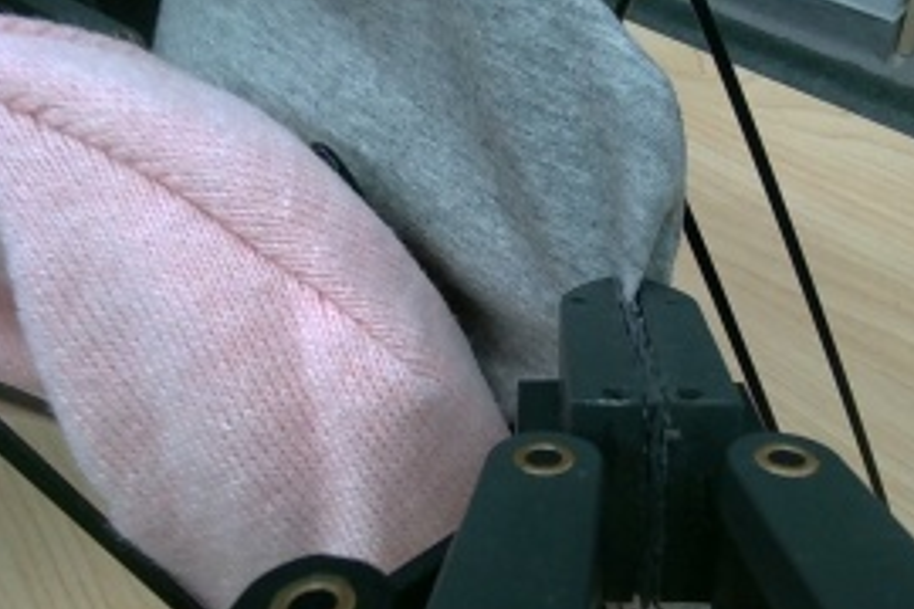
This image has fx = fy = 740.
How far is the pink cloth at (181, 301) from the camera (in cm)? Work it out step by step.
Real size ≈ 5.5 cm
Opposite edges: (69, 443), (305, 146)
Apparent size = √((305 − 69)² + (443 − 146)²) = 379 px
Depth = focal length × real size / apparent size = 740 × 5.5 / 379 = 10.7 cm
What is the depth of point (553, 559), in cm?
5.7
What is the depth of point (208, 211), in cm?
10.5
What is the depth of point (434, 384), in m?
0.110
